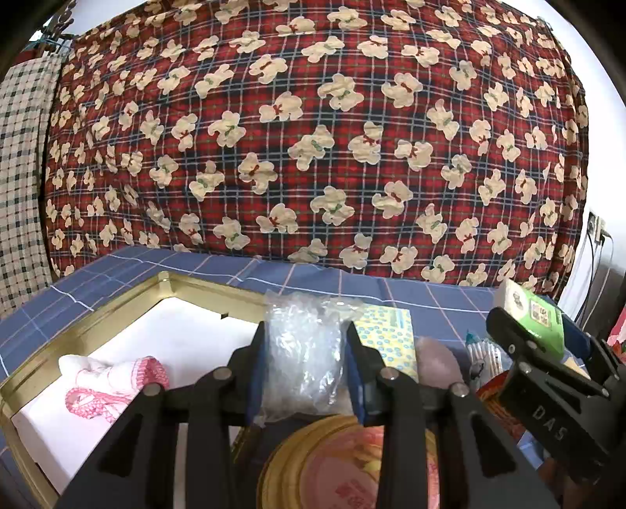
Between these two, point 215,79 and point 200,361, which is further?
point 215,79

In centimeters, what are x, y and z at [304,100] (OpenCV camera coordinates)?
(-0.2, -27.9, 32.8)

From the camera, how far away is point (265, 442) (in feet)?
0.464

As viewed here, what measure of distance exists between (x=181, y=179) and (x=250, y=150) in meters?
0.155

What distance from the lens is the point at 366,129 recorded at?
0.342m

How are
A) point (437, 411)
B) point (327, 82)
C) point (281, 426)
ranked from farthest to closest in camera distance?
point (327, 82) > point (281, 426) > point (437, 411)

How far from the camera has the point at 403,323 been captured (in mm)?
213

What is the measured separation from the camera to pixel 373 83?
0.303 m

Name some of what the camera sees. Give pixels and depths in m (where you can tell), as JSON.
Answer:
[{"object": "yellow dotted tissue pack", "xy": [391, 340], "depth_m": 0.187}, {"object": "gold tin", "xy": [97, 328]}, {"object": "clear plastic bag", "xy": [301, 359]}, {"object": "pink-and-white cloth", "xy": [113, 380]}]

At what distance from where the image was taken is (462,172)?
1.175 feet

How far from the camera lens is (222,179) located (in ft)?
1.307

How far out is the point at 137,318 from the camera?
0.235 meters

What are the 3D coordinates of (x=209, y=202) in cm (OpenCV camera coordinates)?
(-18.3, -12.4, 41.8)

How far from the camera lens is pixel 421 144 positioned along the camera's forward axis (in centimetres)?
34.6

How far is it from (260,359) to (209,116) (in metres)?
0.435

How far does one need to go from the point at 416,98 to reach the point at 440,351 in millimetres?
395

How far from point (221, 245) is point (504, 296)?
466 millimetres
